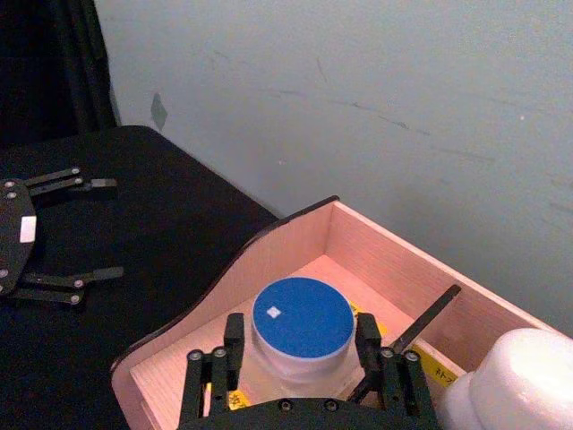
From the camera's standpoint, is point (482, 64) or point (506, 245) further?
point (506, 245)

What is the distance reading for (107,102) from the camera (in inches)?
31.90

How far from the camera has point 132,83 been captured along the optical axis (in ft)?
2.324

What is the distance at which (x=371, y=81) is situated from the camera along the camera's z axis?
31.7 cm

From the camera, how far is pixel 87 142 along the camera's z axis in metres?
0.643

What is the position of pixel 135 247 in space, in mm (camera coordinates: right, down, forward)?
(-178, 39, 421)

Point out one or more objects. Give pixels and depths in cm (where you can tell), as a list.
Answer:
- blue lid (302, 319)
- dividing partition (421, 319): 19.5 cm

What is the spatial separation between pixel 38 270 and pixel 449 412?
410 millimetres

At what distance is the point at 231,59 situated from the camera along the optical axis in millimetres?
450

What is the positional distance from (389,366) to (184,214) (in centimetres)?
39.7

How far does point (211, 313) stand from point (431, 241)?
0.701 feet

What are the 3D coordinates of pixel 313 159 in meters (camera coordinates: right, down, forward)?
(0.034, -0.064, 0.408)

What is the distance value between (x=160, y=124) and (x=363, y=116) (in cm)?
47.6

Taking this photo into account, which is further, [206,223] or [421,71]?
[206,223]

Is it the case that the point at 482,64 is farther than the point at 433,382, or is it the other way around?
the point at 482,64

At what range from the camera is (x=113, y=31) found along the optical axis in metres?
0.687

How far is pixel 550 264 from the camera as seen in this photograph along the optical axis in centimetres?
26.3

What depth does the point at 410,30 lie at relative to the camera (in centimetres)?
27.5
